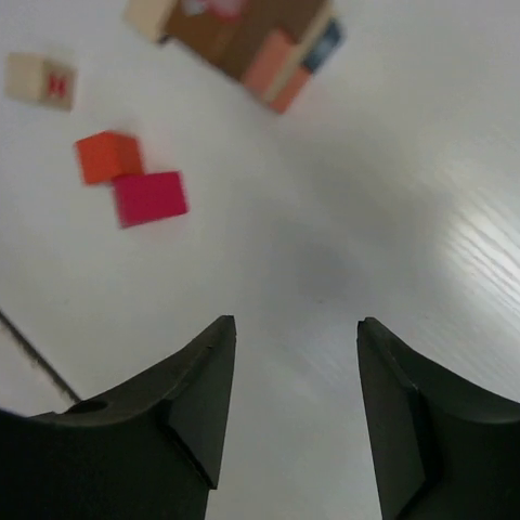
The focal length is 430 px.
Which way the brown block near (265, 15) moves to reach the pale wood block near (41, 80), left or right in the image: left.
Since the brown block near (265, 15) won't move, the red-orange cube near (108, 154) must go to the right in the image to meet it.
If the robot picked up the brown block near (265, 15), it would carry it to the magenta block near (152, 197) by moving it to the left in the frame.
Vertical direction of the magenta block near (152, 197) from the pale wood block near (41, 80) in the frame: down
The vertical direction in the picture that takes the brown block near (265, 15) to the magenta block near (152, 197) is down.
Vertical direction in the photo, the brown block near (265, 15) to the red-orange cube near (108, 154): down.
